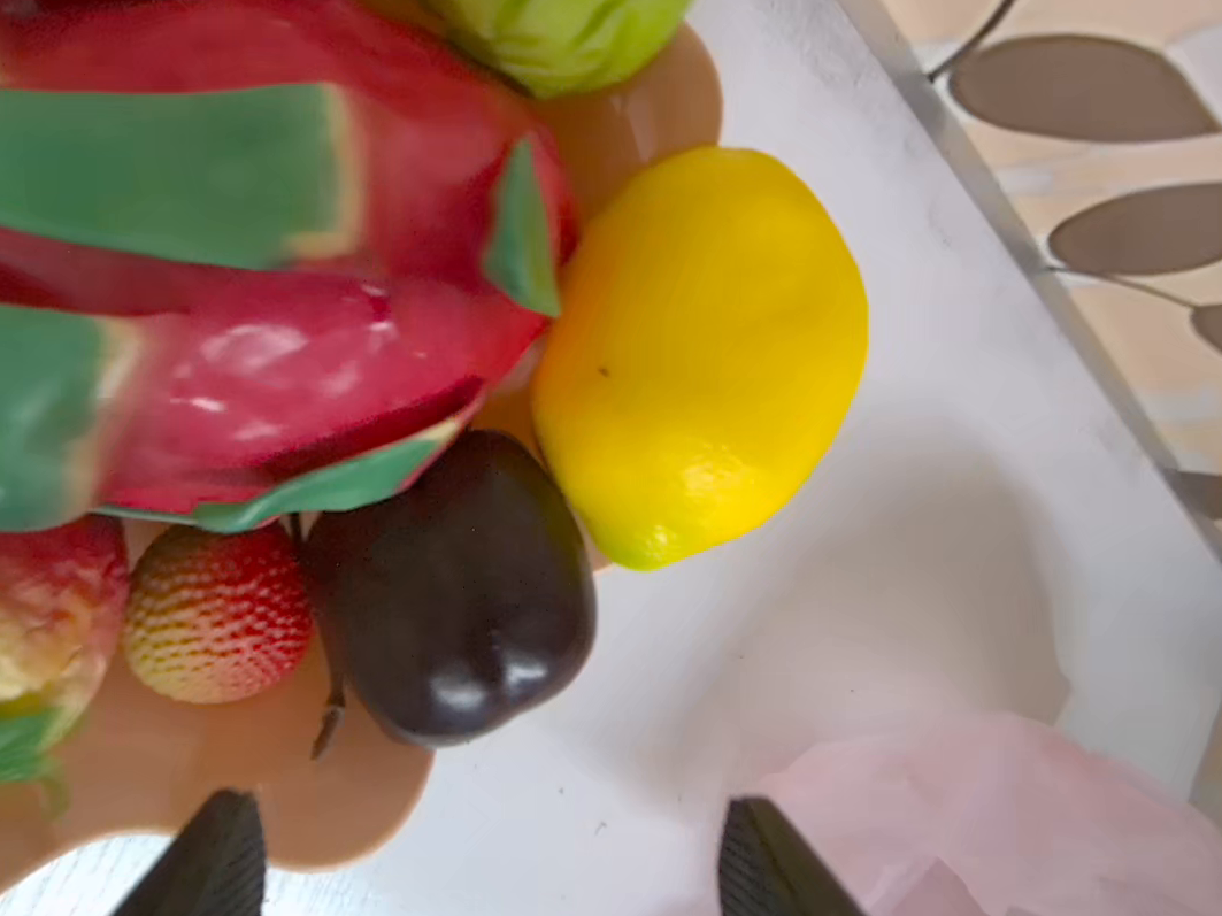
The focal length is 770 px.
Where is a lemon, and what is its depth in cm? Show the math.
Position in the image: (706, 361)
Edges: (537, 445), (852, 255)
Span in pixels = sqrt((852 - 537)^2 + (445 - 255)^2) = 368 px
True span: about 7.1 cm
Distance from the camera = focal length * true span / span in pixels = 770 * 7.1 / 368 = 14.9 cm
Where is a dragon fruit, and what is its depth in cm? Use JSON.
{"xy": [235, 289], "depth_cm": 10.3}
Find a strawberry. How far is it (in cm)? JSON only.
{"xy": [215, 610], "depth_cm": 15.2}
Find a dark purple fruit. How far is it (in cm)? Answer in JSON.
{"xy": [456, 599], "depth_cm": 14.2}
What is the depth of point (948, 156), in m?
0.355
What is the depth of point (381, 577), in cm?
14.4
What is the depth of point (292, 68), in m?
0.107
